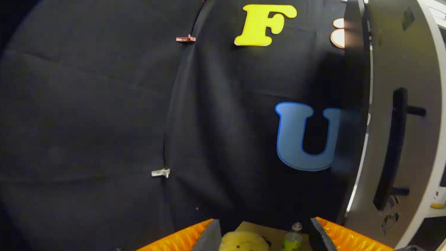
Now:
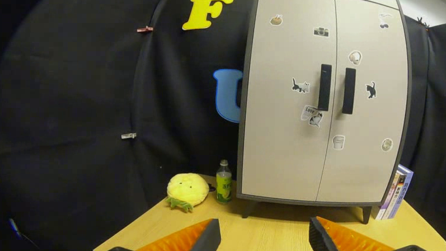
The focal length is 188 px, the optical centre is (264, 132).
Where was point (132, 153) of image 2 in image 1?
[163, 193]
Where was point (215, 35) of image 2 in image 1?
[275, 56]
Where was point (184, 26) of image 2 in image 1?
[237, 40]
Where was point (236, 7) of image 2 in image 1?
[300, 23]
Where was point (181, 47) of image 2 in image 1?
[232, 67]
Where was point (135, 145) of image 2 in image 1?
[167, 183]
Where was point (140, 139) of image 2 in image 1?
[174, 176]
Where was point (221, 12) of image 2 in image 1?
[283, 27]
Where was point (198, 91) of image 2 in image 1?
[255, 126]
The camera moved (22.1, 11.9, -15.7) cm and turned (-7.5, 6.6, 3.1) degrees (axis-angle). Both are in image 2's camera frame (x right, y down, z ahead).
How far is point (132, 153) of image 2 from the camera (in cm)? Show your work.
In image 1: (163, 193)
Lens distortion: too large to triangulate
Depth by eye ≈ 91.0 cm
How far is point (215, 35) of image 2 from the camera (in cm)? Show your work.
In image 1: (275, 56)
Lens distortion: too large to triangulate
Depth by eye ≈ 88.7 cm
